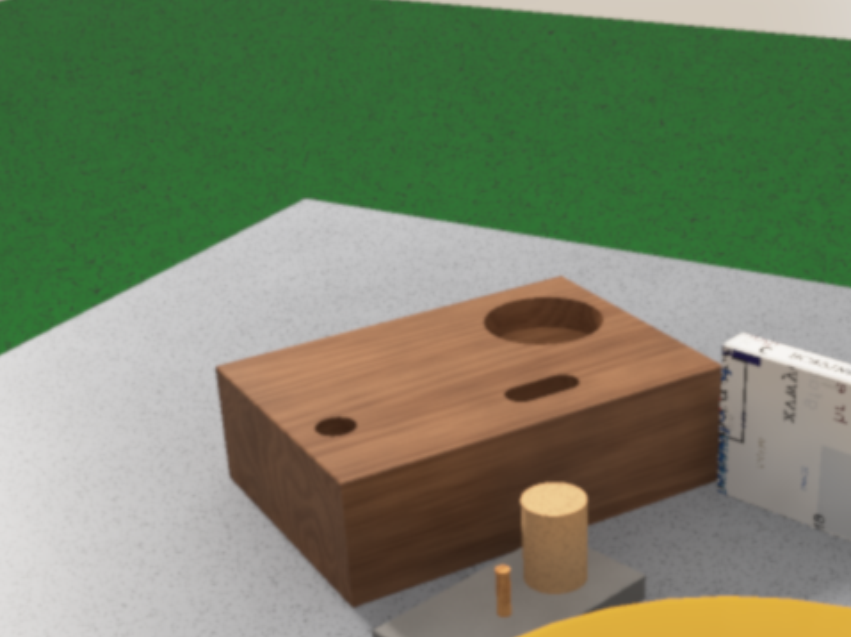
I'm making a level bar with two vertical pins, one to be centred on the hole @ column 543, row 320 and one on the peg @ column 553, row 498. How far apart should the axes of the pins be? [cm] 12 centimetres
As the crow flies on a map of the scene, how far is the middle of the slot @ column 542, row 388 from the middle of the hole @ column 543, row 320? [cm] 6 centimetres
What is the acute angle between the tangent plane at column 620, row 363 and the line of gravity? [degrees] 90°
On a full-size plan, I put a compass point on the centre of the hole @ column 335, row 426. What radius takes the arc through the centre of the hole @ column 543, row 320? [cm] 11 centimetres
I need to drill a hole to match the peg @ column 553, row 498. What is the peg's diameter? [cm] 2 centimetres
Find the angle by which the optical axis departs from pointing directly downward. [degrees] 67°
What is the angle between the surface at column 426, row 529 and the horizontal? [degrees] 90°
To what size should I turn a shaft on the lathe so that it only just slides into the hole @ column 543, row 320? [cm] 4 centimetres
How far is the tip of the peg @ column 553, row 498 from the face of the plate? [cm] 3 centimetres
